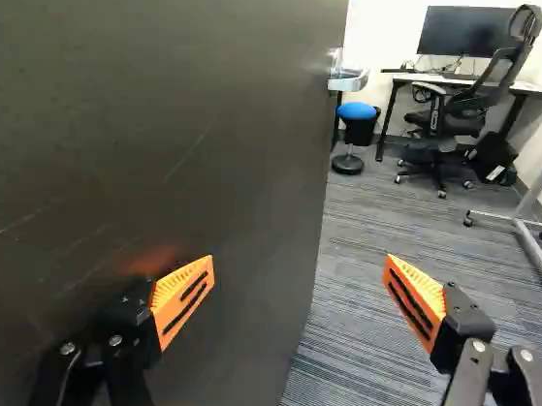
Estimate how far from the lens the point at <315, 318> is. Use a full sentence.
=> Seen from the camera, the point at <315, 318> lies at a depth of 105 centimetres.
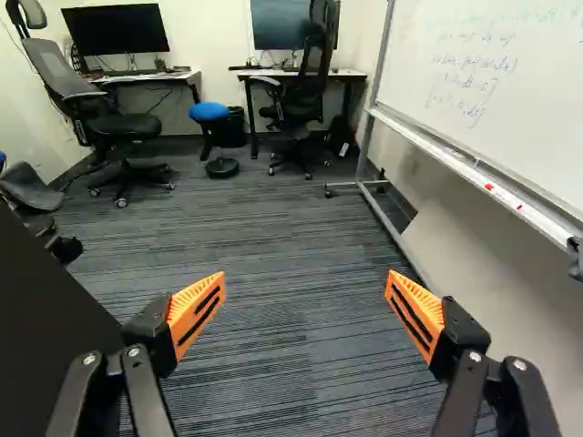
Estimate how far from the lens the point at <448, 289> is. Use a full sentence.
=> Seen from the camera, the point at <448, 289> lies at a depth of 104 centimetres.
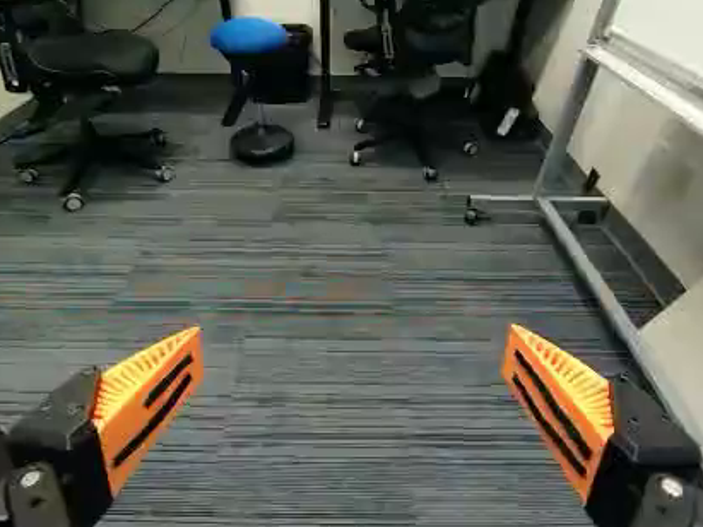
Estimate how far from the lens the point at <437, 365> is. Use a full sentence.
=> Seen from the camera, the point at <437, 365> lies at a depth of 117 centimetres.
